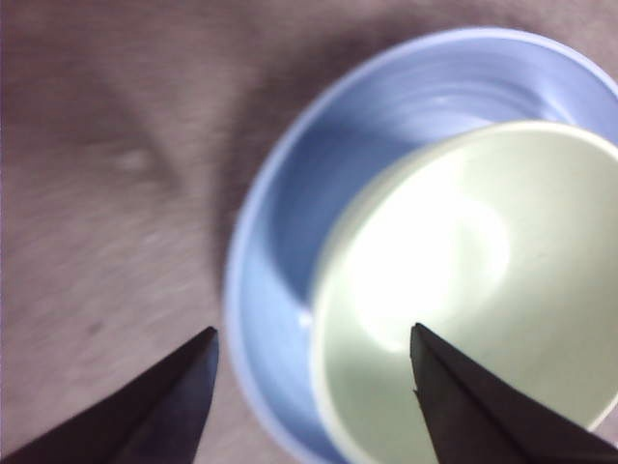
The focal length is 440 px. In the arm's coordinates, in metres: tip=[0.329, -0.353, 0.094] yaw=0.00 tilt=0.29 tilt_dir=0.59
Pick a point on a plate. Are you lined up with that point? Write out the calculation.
Plate: pixel (291, 242)
Going straight down, the gripper lands at: (313, 326)
Gap right in the image ~ 0.003 m
Gap up in the image ~ 0.015 m
Image right, in the arm's axes = (cos(yaw), sin(yaw)) = (cos(0.00), sin(0.00)) = (1.000, 0.000)
Image up, in the arm's axes = (-sin(yaw), cos(yaw)) = (0.000, 1.000)
Move = gap right * image right + gap up * image up = 0.003 * (1.000, 0.000) + 0.015 * (0.000, 1.000) = (0.003, 0.015) m
New position = tip + move = (0.329, -0.353) + (0.003, 0.015) = (0.332, -0.338) m
Length of the move = sqrt(0.003**2 + 0.015**2) = 0.015 m
Lined up (within 0.02 m)? 0.015 < 0.02, so yes
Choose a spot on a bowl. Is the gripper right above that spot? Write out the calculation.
Bowl: pixel (473, 291)
Going straight down, the gripper lands at: (313, 326)
Gap right in the image ~ 0.092 m
Gap up in the image ~ -0.016 m (measured parallel to the ground, though from here the point appears above the landing spot)
Image right, in the arm's axes = (cos(yaw), sin(yaw)) = (cos(0.00), sin(0.00)) = (1.000, 0.000)
Image up, in the arm's axes = (-sin(yaw), cos(yaw)) = (0.000, 1.000)
Move = gap right * image right + gap up * image up = 0.092 * (1.000, 0.000) + (-0.016) * (0.000, 1.000) = (0.092, -0.016) m
New position = tip + move = (0.329, -0.353) + (0.092, -0.016) = (0.421, -0.369) m
Length of the move = sqrt(0.092**2 + (-0.016)**2) = 0.093 m
Lined up (within 0.02 m)? 0.093 >= 0.02, so no
